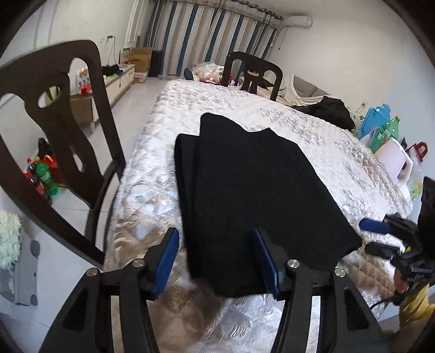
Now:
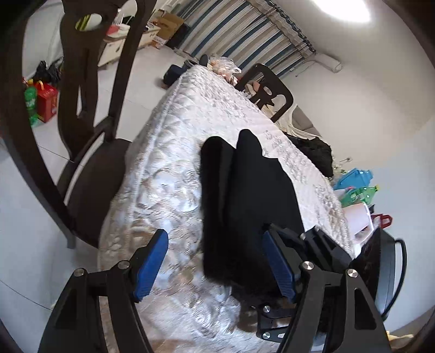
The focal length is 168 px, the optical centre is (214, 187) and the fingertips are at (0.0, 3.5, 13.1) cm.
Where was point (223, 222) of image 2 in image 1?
[191, 215]
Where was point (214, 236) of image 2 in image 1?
[190, 229]
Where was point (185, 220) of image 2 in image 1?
[162, 222]
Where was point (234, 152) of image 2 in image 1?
[197, 141]
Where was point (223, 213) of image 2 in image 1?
[191, 205]
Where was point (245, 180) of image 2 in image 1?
[210, 163]
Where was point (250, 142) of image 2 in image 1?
[213, 124]
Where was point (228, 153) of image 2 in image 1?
[190, 145]
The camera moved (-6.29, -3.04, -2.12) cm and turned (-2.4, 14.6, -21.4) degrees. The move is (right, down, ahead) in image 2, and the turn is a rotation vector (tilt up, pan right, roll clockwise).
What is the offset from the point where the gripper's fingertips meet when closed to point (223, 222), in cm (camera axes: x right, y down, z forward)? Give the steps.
In image 1: (191, 215)
Lens distortion: small
Corrected for the turn = (191, 215) rotated by (2.4, -14.6, 21.4) degrees = (138, 190)
Shift in x = 138 − 223 = -85 px
Pixels from centre = 138 − 214 = -76 px
Depth = (focal length × move right − pixels from centre × move ahead) / shift = (168 × (-6.29) − (-76) × (-2.12)) / (-85) = (-1056.72 − 161.12) / (-85) = -1217.84 / (-85) = 14.3 cm
Right of the camera = (x − centre x) × depth / focal length = (223 − 214) × 14.3 / 168 = 0.8 cm
Down from the camera = (y − centre y) × depth / focal length = (222 − 187) × 14.3 / 168 = 3.0 cm
From the fingertips = (right, down, depth) − fingertips = (0.8, 3.0, 14.3) − (0.0, 3.5, 13.1) = (0.8, -0.5, 1.2) cm
Between the fingers? maybe
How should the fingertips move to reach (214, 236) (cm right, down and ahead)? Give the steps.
In image 1: (190, 229)
Lens distortion: small
Corrected for the turn = (190, 229) rotated by (2.4, -14.6, 21.4) degrees = (131, 204)
Shift in x = 131 − 214 = -83 px
Pixels from centre = 131 − 214 = -83 px
Depth = (focal length × move right − pixels from centre × move ahead) / shift = (168 × (-6.29) − (-83) × (-2.12)) / (-83) = (-1056.72 − 175.96) / (-83) = -1232.68 / (-83) = 14.9 cm
Right of the camera = (x − centre x) × depth / focal length = (214 − 214) × 14.9 / 168 = 0.0 cm
Down from the camera = (y − centre y) × depth / focal length = (236 − 187) × 14.9 / 168 = 4.3 cm
From the fingertips = (right, down, depth) − fingertips = (0.0, 4.3, 14.9) − (0.0, 3.5, 13.1) = (0.0, 0.8, 1.8) cm
Between the fingers? no
